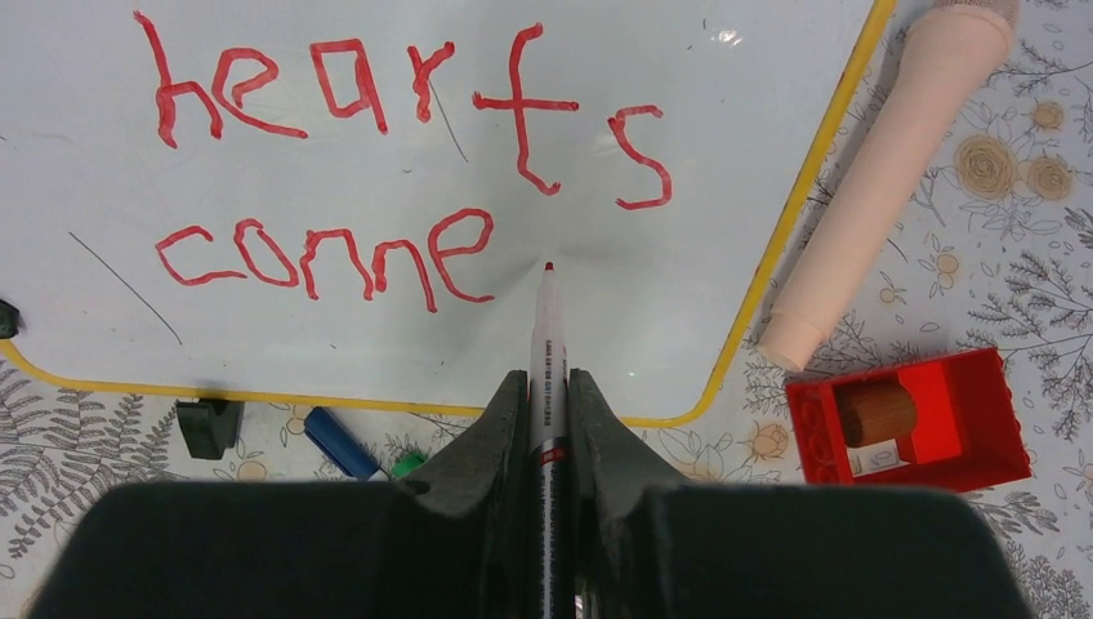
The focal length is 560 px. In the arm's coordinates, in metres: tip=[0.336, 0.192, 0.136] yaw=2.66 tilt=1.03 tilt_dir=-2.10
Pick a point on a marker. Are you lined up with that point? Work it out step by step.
Marker: at (548, 553)
Spot straight below the gripper: (549, 384)
Offset right in the picture ≈ -0.004 m
Offset up in the picture ≈ -0.029 m
Picture right, in the arm's axes = (cos(yaw), sin(yaw)) = (cos(2.66), sin(2.66)) = (-0.886, 0.463)
Picture up, in the arm's axes = (-sin(yaw), cos(yaw)) = (-0.463, -0.886)
Move = offset right × picture right + offset up × picture up = -0.004 × (-0.886, 0.463) + (-0.029) × (-0.463, -0.886) = (0.017, 0.024) m
Goal = tip + move = (0.336, 0.192) + (0.017, 0.024) = (0.353, 0.216) m
Length of the move = √(0.017² + 0.024²) = 0.029 m
Lined up (within 0.02 m)? 0.029 ≥ 0.02, so no
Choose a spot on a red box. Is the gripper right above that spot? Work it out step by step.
Red box: at (962, 450)
Spot straight below the gripper: (549, 384)
Offset right in the picture ≈ 0.219 m
Offset up in the picture ≈ -0.030 m
Picture right, in the arm's axes = (cos(yaw), sin(yaw)) = (cos(2.66), sin(2.66)) = (-0.886, 0.463)
Picture up, in the arm's axes = (-sin(yaw), cos(yaw)) = (-0.463, -0.886)
Move = offset right × picture right + offset up × picture up = 0.219 × (-0.886, 0.463) + (-0.030) × (-0.463, -0.886) = (-0.180, 0.128) m
Goal = tip + move = (0.336, 0.192) + (-0.180, 0.128) = (0.156, 0.320) m
Length of the move = √((-0.180)² + 0.128²) = 0.221 m
Lined up (within 0.02 m)? 0.221 ≥ 0.02, so no
